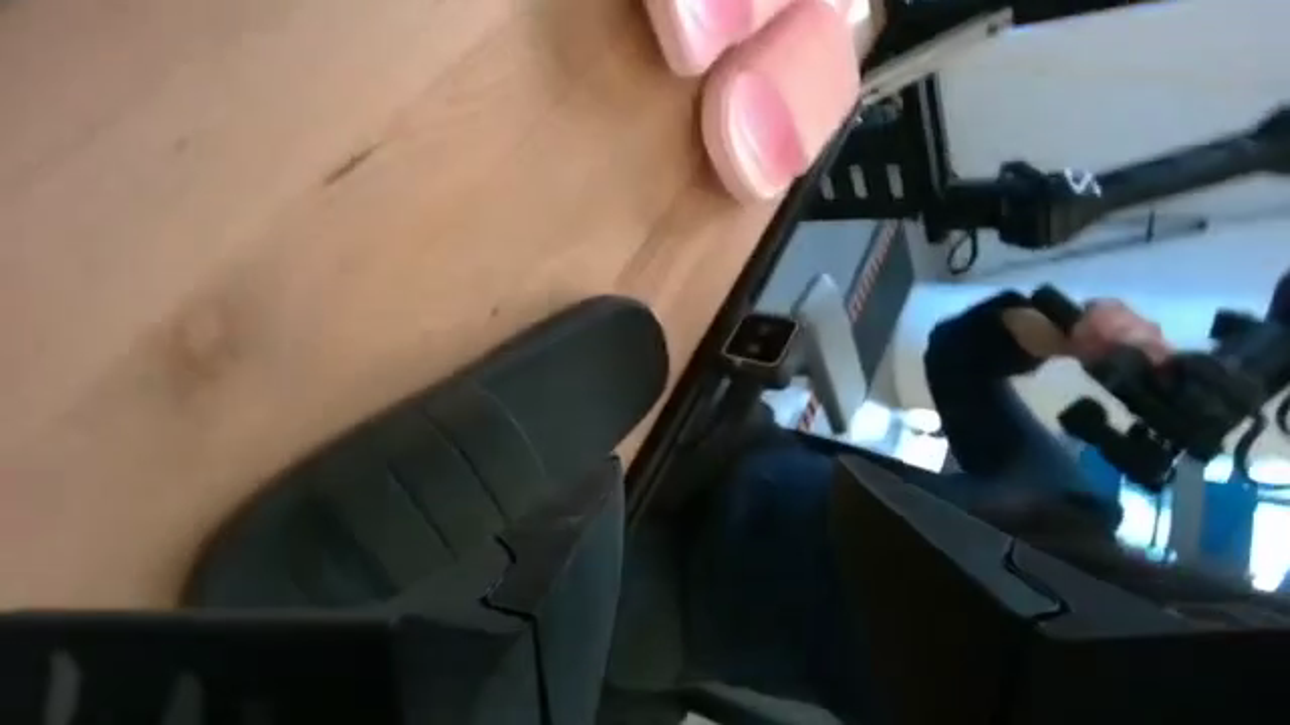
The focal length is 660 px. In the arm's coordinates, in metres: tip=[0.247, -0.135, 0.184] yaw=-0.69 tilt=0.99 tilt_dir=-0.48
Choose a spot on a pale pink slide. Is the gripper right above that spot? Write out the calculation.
Pale pink slide: pixel (781, 91)
Going straight down, the gripper lands at: (208, 373)
Offset right in the picture: about 0.308 m
Offset up in the picture: about 0.137 m
Picture right, in the arm's axes = (cos(yaw), sin(yaw)) = (cos(-0.69), sin(-0.69)) = (0.771, -0.637)
Picture up, in the arm's axes = (-sin(yaw), cos(yaw)) = (0.637, 0.771)
Move = offset right * picture right + offset up * picture up = 0.308 * (0.771, -0.637) + 0.137 * (0.637, 0.771) = (0.325, -0.091) m
Goal = tip + move = (0.247, -0.135) + (0.325, -0.091) = (0.572, -0.226) m
Length of the move = sqrt(0.325^2 + (-0.091)^2) = 0.337 m
Lined up (within 0.02 m)? 0.337 >= 0.02, so no
